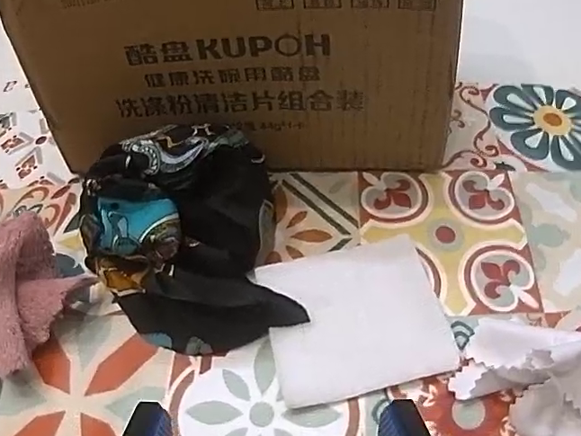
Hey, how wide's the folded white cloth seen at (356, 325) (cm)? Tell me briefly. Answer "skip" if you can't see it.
About 8.1 cm, judging by the image.
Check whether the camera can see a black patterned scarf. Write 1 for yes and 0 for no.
1
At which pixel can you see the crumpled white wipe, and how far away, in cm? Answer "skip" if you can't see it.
(536, 370), 20.1 cm
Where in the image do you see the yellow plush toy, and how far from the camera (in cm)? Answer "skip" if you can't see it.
skip
